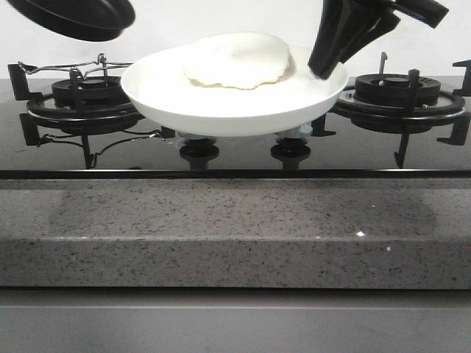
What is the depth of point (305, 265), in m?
0.238
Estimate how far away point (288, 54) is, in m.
0.360
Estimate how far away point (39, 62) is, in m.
0.782
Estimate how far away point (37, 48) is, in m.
0.771
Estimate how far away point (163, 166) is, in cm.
86.3
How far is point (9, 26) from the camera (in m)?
0.761
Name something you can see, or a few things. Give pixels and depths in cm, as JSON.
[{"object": "white round plate", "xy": [154, 80], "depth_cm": 33.9}, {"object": "fried egg", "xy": [228, 60], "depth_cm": 32.8}, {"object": "black glass gas cooktop", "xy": [350, 154], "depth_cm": 48.6}]
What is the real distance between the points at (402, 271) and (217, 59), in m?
0.228
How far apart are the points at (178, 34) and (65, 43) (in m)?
0.241
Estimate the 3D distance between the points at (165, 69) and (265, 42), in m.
0.101
